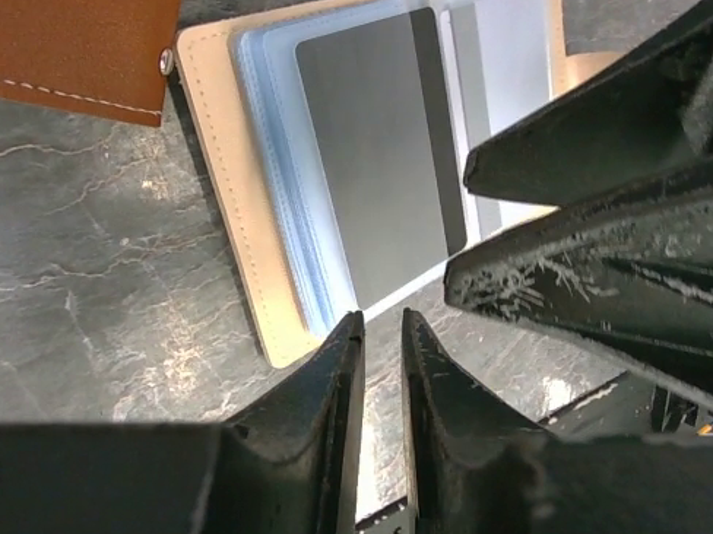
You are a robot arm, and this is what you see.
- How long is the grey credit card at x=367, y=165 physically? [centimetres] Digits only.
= 8.6
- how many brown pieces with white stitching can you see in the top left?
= just one
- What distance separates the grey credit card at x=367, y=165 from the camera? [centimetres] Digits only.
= 18.2
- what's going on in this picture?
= a black gripper is hovering over an open card holder with clear plastic sleeves, lying on a dark grey marbled surface.
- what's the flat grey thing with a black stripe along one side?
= it looks like a plastic card, like a bank card, tucked in a clear sleeve.
